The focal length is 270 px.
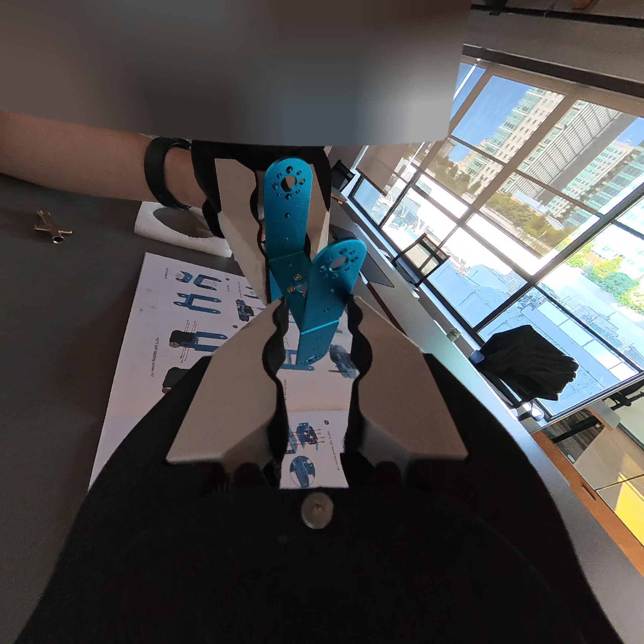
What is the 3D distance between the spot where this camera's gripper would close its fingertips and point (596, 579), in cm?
48.1

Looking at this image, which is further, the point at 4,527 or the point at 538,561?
the point at 4,527

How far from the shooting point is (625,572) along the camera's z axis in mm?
353

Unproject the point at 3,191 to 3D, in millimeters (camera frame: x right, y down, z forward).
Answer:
(-324, -133, 275)

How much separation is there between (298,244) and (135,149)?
21.9cm

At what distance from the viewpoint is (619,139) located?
2516 millimetres

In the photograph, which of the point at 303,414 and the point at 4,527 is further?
the point at 303,414

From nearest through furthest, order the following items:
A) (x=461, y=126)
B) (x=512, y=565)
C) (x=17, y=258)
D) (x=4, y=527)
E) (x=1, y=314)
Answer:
(x=512, y=565) < (x=4, y=527) < (x=1, y=314) < (x=17, y=258) < (x=461, y=126)

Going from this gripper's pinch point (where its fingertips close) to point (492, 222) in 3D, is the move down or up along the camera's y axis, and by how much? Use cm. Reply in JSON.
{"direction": "up", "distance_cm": 121.7}

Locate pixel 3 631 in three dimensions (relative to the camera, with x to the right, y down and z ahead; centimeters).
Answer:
(-13.6, 13.2, 11.6)

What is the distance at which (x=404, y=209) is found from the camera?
443.4 centimetres

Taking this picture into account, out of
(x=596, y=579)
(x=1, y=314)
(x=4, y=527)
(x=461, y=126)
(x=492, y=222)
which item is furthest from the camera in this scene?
(x=461, y=126)

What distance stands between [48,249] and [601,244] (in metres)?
3.773

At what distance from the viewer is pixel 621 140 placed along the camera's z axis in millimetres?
2503

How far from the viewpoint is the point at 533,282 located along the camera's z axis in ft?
9.590

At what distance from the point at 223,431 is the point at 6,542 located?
6.44 inches

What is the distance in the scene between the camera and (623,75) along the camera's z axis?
2305mm

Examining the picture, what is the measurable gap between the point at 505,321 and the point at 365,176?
349.9 cm

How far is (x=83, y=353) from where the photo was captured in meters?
0.208

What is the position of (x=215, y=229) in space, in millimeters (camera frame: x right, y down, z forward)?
(-80, -69, 203)

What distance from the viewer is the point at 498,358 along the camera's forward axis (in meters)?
2.284

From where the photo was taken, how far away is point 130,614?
0.128 feet

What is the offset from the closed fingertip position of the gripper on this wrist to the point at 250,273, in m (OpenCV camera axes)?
(-0.043, -0.017, 0.016)

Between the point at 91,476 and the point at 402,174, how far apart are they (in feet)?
17.107

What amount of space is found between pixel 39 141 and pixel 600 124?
418.9 centimetres

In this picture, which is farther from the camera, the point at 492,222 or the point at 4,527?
the point at 492,222

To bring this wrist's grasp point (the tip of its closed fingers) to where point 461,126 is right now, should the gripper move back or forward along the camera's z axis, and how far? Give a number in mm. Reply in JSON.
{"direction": "forward", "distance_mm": 3600}
